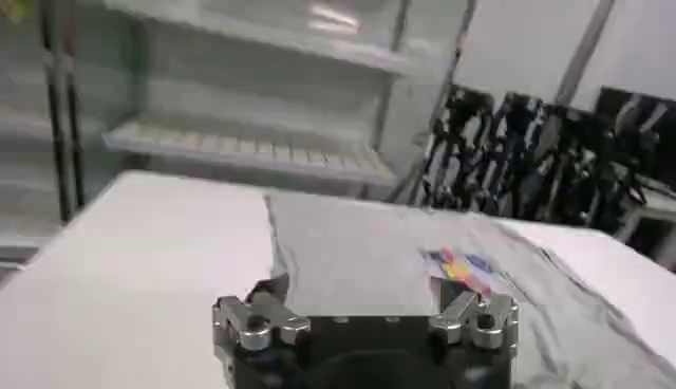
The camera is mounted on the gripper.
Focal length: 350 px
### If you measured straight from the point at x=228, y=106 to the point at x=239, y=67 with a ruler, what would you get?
0.15 metres

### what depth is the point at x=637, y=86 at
2.00 metres

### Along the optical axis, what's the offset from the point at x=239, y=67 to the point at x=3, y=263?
-0.32 metres

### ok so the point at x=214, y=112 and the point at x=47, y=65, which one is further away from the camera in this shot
the point at x=214, y=112

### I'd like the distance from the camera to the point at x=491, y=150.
1.44 metres

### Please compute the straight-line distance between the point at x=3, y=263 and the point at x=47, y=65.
0.59 metres

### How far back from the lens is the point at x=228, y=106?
1.33 metres

